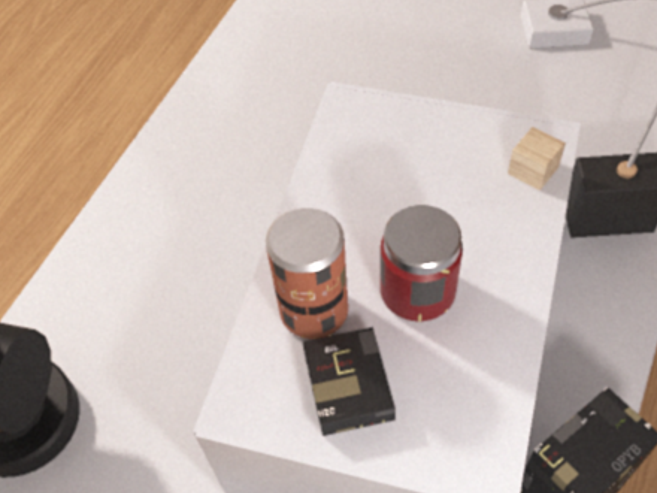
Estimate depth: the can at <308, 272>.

approx. 65 cm

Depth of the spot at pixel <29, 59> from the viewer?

approx. 253 cm

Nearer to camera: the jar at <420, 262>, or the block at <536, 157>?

the jar

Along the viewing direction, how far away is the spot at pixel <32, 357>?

approx. 79 cm

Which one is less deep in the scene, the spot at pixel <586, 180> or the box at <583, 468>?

the box at <583, 468>

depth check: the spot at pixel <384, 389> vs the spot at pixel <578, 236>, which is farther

the spot at pixel <578, 236>

